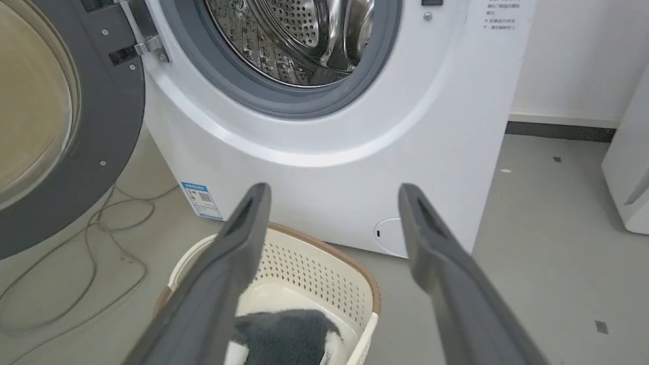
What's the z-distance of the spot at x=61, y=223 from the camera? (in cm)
47.7 centimeters
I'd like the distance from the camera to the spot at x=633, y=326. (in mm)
497 millimeters
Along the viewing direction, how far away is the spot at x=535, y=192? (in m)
0.736 meters
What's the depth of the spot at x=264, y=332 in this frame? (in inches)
17.7 inches
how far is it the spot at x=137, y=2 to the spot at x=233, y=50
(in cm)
15.2 centimeters
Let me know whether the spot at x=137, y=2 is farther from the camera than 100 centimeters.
Nope
